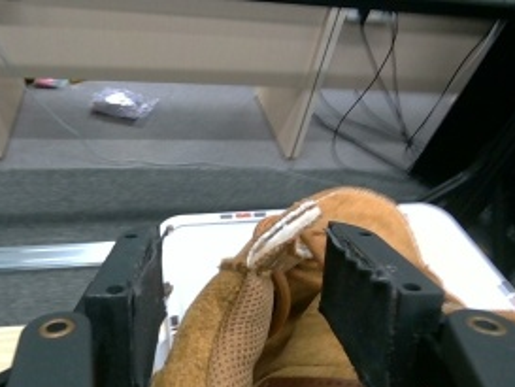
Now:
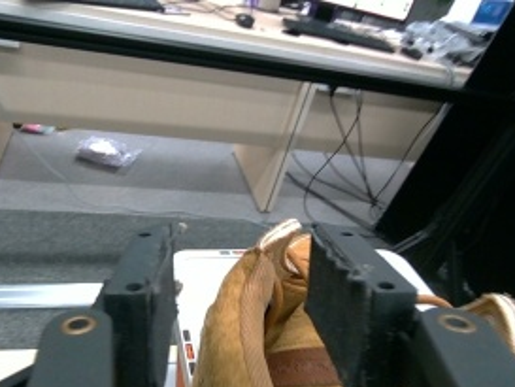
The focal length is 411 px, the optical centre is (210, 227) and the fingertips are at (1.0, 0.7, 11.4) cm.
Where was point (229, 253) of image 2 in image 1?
[231, 217]
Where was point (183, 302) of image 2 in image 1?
[179, 296]
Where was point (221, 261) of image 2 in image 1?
[220, 227]
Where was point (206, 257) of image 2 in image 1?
[204, 223]
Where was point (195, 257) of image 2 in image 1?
[192, 224]
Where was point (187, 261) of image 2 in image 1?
[181, 228]
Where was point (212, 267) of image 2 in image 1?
[213, 233]
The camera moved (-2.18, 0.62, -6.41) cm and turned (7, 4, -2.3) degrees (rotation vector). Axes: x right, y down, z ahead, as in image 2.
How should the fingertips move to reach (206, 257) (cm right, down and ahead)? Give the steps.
In image 1: (204, 223)
Lens distortion: small
With the camera's turn undone = (204, 223) rotated by (-7, -4, 2.3) degrees = (174, 273)
Disparity in x = 174 - 206 = -32 px
Pixels from centre = 174 - 210 = -36 px
Depth = (focal length * move right - pixels from centre * move ahead) / disparity = (411 * (-2.18) - (-36) * (-6.41)) / (-32) = (-895.98 - 230.76) / (-32) = -1126.74 / (-32) = 35.2 cm
Right of the camera = (x - centre x) * depth / focal length = (206 - 210) * 35.2 / 411 = -0.3 cm
Down from the camera = (y - centre y) * depth / focal length = (257 - 227) * 35.2 / 411 = 2.6 cm
Offset = (right, down, depth) - fingertips = (-0.3, 2.6, 35.2) - (1.0, 0.7, 11.4) = (-1.3, 1.9, 23.8) cm
Would closing now pinch that exact spot? no
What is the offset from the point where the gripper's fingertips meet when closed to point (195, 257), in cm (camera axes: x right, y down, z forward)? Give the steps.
In image 1: (192, 224)
Lens distortion: small
With the camera's turn undone = (192, 224) rotated by (-7, -4, 2.3) degrees = (162, 273)
Disparity in x = 162 - 195 = -33 px
Pixels from centre = 162 - 210 = -48 px
Depth = (focal length * move right - pixels from centre * move ahead) / disparity = (411 * (-2.18) - (-48) * (-6.41)) / (-33) = (-895.98 - 307.68) / (-33) = -1203.66 / (-33) = 36.5 cm
Right of the camera = (x - centre x) * depth / focal length = (195 - 210) * 36.5 / 411 = -1.3 cm
Down from the camera = (y - centre y) * depth / focal length = (257 - 227) * 36.5 / 411 = 2.7 cm
Offset = (right, down, depth) - fingertips = (-1.3, 2.7, 36.5) - (1.0, 0.7, 11.4) = (-2.3, 2.0, 25.1) cm
Would closing now pinch that exact spot? no
